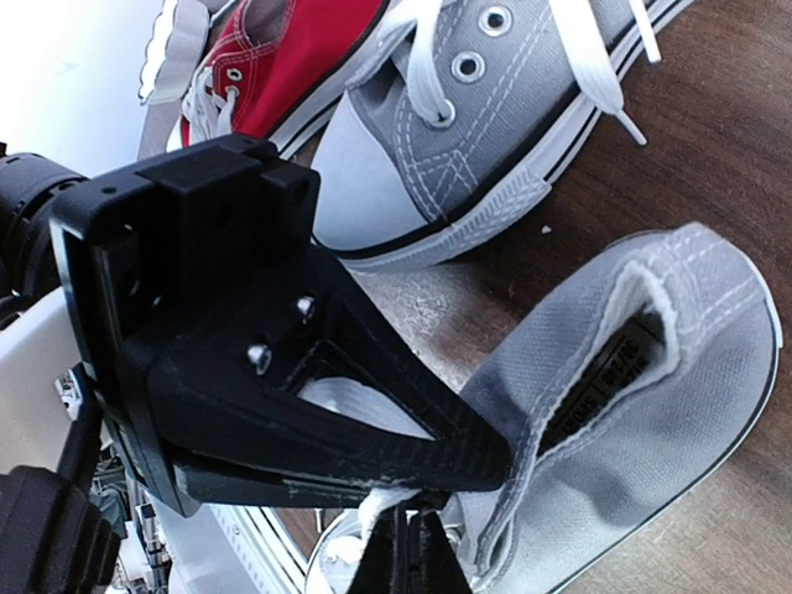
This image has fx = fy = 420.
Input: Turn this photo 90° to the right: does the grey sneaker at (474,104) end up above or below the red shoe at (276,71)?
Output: below
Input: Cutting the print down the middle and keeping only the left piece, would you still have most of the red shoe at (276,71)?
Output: yes
